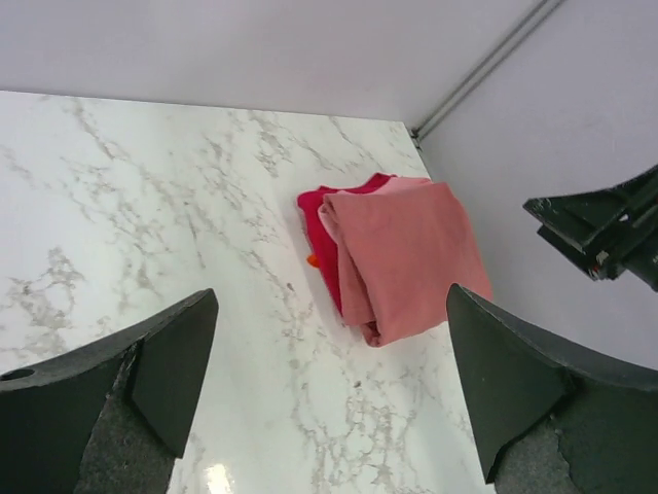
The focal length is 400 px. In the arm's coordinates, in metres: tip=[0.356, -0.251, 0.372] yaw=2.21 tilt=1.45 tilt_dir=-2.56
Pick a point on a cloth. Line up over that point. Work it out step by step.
Cloth: at (407, 246)
Spot straight below the gripper: (167, 427)
Offset right in the picture ~ 0.257 m
Offset up in the picture ~ 0.242 m
Picture right, in the arm's axes = (cos(yaw), sin(yaw)) = (cos(2.21), sin(2.21)) = (-0.597, 0.803)
Picture up, in the arm's axes = (-sin(yaw), cos(yaw)) = (-0.803, -0.597)
Move = offset right * picture right + offset up * picture up = 0.257 * (-0.597, 0.803) + 0.242 * (-0.803, -0.597) = (-0.348, 0.062) m
Goal = tip + move = (0.356, -0.251) + (-0.348, 0.062) = (0.008, -0.189) m
Distance to move = sqrt((-0.348)**2 + 0.062**2) = 0.353 m
Lined up before the move (within 0.02 m)? 0.353 >= 0.02, so no
